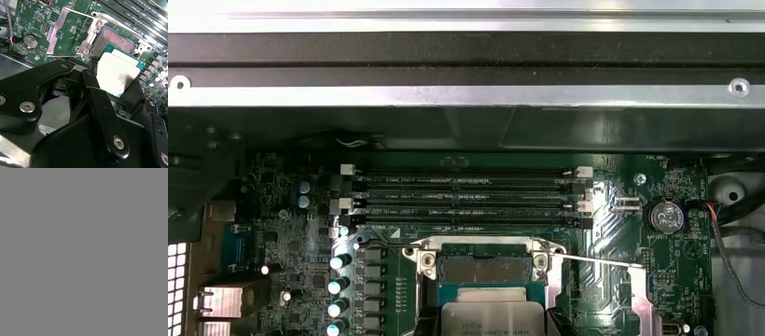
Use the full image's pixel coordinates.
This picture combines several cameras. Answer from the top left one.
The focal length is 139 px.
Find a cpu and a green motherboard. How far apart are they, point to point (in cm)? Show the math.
Cpu: at (120, 72), depth ≈ 14.7 cm
Green motherboard: at (27, 21), depth ≈ 19.4 cm
Offset in the image plane ≈ 14.7 cm
Depth offset = 19.4 - 14.7 = 4.7 cm
Straight-line distance = √(offset in the image plane² + depth offset²) = √(14.7² + 4.7²) = 15.4 cm
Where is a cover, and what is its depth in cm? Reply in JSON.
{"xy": [91, 35], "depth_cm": 19.8}
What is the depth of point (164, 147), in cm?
7.6
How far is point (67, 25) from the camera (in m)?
0.197
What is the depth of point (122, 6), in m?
0.179
